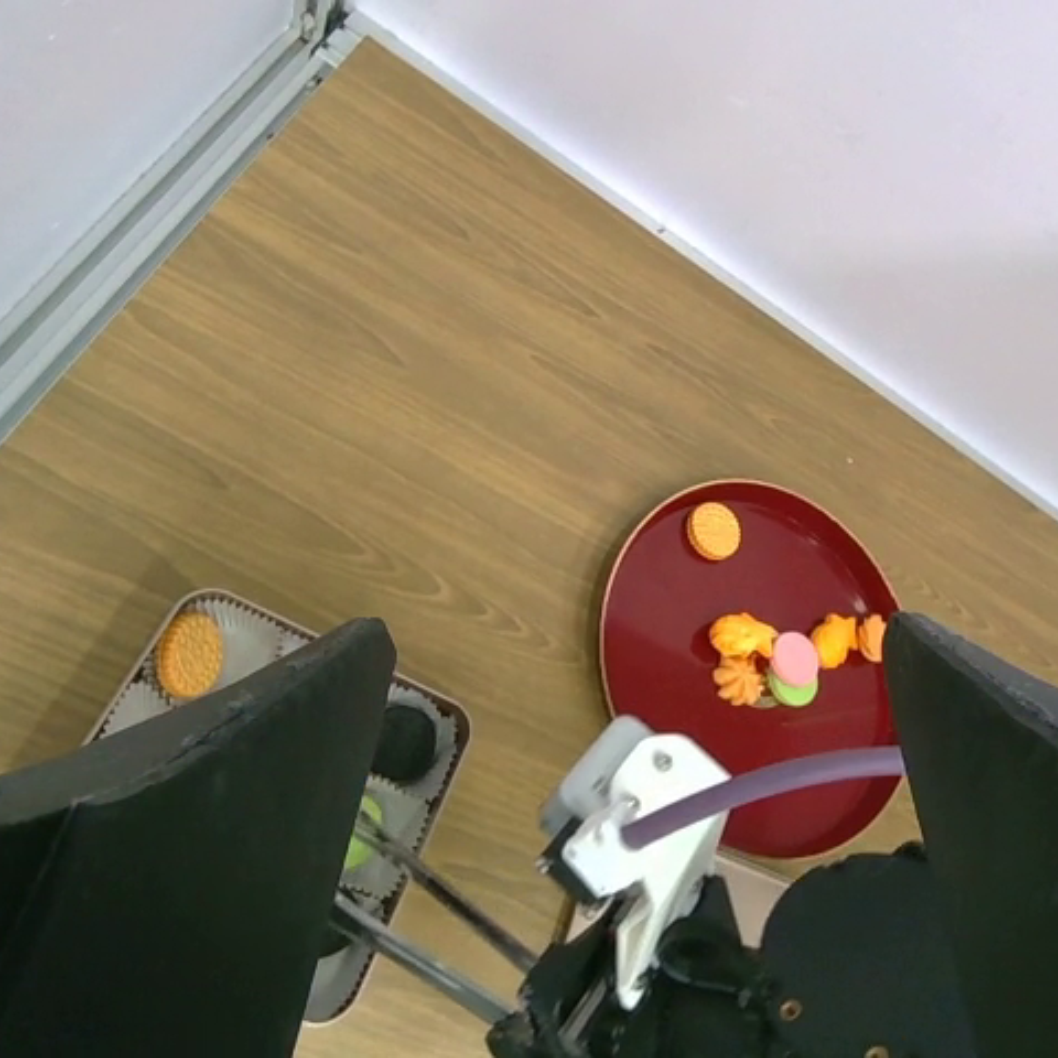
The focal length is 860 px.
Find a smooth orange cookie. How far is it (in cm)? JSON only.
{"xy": [713, 527], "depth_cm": 70.3}
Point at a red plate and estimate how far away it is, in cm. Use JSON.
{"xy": [796, 571], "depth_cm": 74.6}
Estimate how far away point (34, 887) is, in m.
0.06
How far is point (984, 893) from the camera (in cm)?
10.6
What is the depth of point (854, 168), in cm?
70.5
